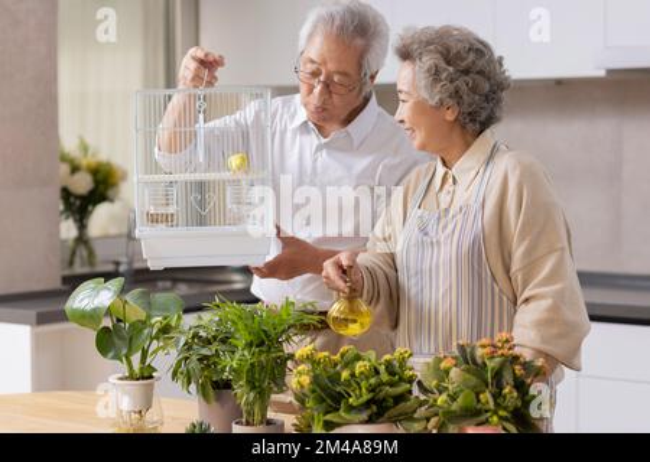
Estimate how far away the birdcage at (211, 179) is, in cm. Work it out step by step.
Edge pixels: (206, 88), (206, 267)
Actual span: about 35.3 cm
Apparent span = 267 - 88 = 179 px
Focal length: about 1890 px
Depth = focal length * actual span / apparent span = 1890 * 35.3 / 179 = 372.7 cm
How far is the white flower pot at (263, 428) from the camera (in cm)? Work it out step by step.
Edge pixels: (231, 425), (285, 425)
Actual span: about 8.8 cm
Apparent span = 285 - 231 = 54 px
Depth = focal length * actual span / apparent span = 1890 * 8.8 / 54 = 308.0 cm
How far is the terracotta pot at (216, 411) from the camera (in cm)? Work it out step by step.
Edge pixels: (198, 411), (241, 411)
Actual span: about 7.3 cm
Apparent span = 241 - 198 = 43 px
Depth = focal length * actual span / apparent span = 1890 * 7.3 / 43 = 320.9 cm
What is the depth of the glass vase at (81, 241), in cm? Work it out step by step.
Edge pixels: (75, 222), (92, 267)
Actual span: about 16.7 cm
Apparent span = sqrt((92 - 75)^2 + (267 - 222)^2) = 48 px
Depth = focal length * actual span / apparent span = 1890 * 16.7 / 48 = 657.6 cm
